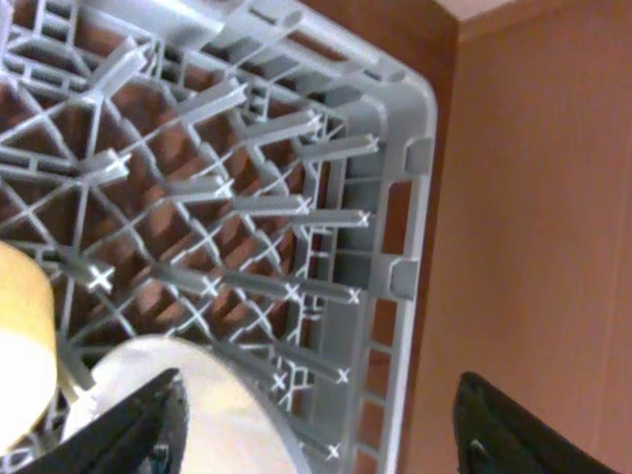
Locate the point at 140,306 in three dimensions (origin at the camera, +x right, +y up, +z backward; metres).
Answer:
(-0.117, -0.046, -0.283)

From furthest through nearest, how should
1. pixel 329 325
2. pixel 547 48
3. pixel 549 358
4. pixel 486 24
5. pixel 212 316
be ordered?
pixel 486 24
pixel 547 48
pixel 549 358
pixel 329 325
pixel 212 316

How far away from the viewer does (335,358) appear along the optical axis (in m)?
0.341

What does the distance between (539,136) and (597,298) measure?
16.9cm

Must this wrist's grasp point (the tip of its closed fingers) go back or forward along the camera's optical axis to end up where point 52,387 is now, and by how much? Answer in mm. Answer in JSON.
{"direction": "forward", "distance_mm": 80}

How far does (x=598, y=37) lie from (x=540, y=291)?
25.3 cm

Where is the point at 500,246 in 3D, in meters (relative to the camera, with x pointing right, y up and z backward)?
(0.194, -0.010, -0.448)

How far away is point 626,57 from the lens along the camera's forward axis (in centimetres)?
39.2

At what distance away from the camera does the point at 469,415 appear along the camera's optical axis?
3.17 inches

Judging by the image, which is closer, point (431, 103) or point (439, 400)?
point (431, 103)

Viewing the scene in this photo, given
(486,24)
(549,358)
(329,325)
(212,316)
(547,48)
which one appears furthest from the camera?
(486,24)

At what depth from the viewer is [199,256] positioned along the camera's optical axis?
1.010 ft

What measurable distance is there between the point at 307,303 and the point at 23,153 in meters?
0.223

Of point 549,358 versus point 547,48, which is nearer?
point 549,358

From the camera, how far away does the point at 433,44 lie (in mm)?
484

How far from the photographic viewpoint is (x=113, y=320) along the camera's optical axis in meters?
0.271

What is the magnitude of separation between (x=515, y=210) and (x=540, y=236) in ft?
0.122

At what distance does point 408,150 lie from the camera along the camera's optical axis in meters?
0.331

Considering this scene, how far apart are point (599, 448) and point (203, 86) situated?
1.415 ft

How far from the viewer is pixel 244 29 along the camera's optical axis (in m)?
0.261

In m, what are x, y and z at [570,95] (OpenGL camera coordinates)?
(0.252, 0.140, -0.421)

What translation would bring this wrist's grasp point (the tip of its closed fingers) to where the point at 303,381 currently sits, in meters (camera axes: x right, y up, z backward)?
(-0.009, -0.082, -0.252)

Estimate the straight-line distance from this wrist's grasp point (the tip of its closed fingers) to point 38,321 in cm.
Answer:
13.1

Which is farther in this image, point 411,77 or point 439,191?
point 439,191

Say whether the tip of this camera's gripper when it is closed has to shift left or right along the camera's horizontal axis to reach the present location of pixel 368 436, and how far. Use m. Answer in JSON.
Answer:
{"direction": "right", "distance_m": 0.040}

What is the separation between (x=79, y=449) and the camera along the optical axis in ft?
0.197

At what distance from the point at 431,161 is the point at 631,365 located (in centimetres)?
24.0
